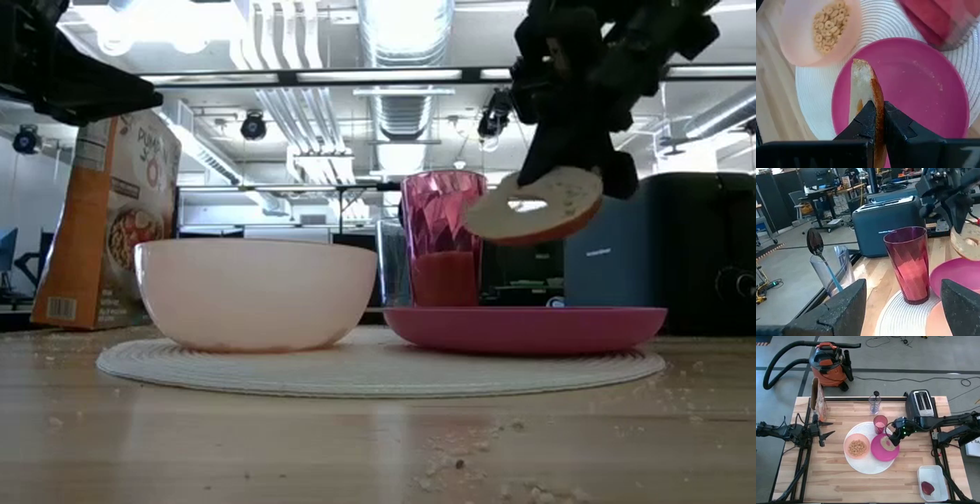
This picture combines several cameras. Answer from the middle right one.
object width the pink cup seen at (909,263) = 3 in
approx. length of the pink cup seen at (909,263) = 7 in
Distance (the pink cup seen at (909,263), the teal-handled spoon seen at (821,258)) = 8 in
